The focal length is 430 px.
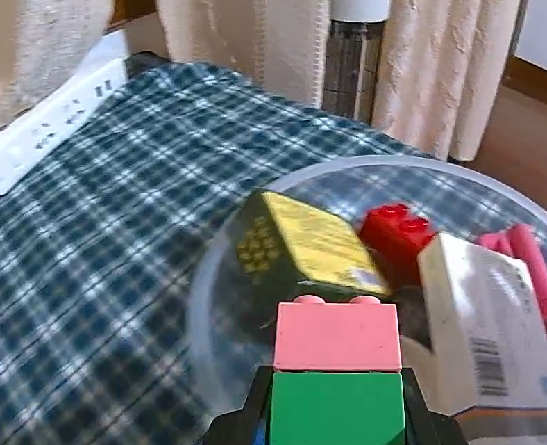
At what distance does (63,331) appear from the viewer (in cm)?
22.5

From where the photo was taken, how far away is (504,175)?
4.853 feet

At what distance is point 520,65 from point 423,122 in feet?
4.740

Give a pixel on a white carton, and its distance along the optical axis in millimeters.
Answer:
(495, 335), 160 millimeters

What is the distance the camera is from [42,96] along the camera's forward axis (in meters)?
0.342

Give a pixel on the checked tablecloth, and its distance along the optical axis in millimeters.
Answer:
[68,241], 276 millimeters

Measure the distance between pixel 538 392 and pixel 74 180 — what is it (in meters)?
0.352

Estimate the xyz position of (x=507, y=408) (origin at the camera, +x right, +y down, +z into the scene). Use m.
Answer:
(0.092, 0.073, 0.140)

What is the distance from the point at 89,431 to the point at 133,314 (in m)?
0.072

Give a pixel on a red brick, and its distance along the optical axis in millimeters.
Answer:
[396,231], 229 millimeters

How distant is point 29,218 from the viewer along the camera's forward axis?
29.9 cm

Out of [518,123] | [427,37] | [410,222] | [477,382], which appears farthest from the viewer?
[518,123]

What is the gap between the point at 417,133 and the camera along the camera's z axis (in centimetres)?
123.6

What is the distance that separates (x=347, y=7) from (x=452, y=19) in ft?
2.187

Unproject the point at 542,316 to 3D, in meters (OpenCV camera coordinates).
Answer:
(0.144, 0.048, 0.193)

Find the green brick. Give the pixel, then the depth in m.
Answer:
(337,415), 0.089 m

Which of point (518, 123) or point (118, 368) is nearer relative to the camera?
point (118, 368)

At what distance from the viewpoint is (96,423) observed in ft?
0.606

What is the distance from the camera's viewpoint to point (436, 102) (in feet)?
3.890

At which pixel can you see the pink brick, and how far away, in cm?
(337, 343), 10.1 cm

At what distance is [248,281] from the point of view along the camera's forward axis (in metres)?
0.191

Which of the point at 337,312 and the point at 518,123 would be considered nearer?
the point at 337,312
